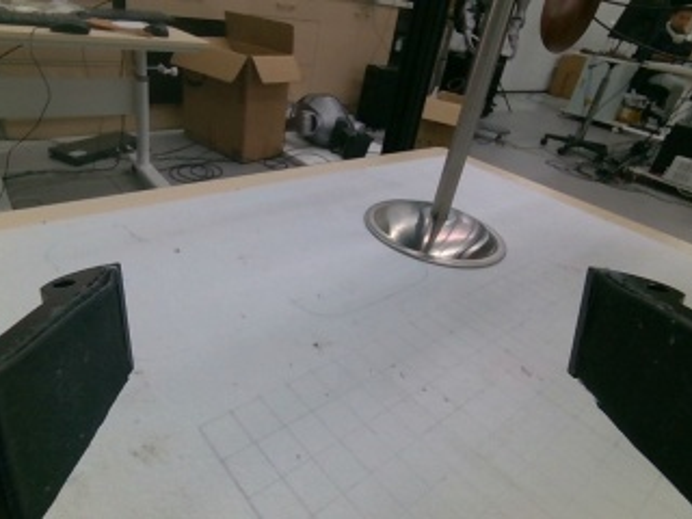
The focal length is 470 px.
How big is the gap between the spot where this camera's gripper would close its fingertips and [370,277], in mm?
296

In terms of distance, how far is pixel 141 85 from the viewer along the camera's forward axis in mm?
1850

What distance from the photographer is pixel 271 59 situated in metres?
2.208

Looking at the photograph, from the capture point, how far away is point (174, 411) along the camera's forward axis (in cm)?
25.1

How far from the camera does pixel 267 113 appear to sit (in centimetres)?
235.2

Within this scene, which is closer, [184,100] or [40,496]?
[40,496]

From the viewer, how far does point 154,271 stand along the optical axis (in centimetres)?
35.9

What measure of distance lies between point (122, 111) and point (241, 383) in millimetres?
1997

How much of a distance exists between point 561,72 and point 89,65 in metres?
4.583

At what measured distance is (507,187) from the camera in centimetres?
70.0

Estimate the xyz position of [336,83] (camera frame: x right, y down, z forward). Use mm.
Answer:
(-75, -1241, 3308)

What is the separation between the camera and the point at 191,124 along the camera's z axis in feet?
8.267

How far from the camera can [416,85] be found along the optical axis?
67.01 inches

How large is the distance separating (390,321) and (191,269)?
164 mm

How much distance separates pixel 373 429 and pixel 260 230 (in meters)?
0.240

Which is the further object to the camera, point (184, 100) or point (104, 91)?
point (184, 100)

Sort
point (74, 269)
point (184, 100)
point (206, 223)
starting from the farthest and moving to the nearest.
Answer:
1. point (184, 100)
2. point (206, 223)
3. point (74, 269)

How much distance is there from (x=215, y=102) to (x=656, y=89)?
3.368 m

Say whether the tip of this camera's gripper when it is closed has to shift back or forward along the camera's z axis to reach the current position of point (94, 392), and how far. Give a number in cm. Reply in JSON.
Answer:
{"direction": "back", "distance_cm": 4.2}

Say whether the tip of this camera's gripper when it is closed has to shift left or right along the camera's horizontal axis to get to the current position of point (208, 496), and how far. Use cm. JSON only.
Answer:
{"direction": "left", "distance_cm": 6.4}

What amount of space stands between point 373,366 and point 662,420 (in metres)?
0.244

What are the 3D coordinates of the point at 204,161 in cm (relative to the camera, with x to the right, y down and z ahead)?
(-71.3, -49.5, 230.2)

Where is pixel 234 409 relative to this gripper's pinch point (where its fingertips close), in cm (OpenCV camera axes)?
(-6.2, 7.7, 14.7)

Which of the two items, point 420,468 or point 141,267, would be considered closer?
point 420,468

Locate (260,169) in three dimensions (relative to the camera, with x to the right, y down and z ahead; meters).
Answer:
(-0.432, -0.451, 2.329)

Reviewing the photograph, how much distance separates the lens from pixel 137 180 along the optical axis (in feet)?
6.508

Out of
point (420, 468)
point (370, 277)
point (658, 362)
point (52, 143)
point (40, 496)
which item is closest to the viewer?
point (40, 496)
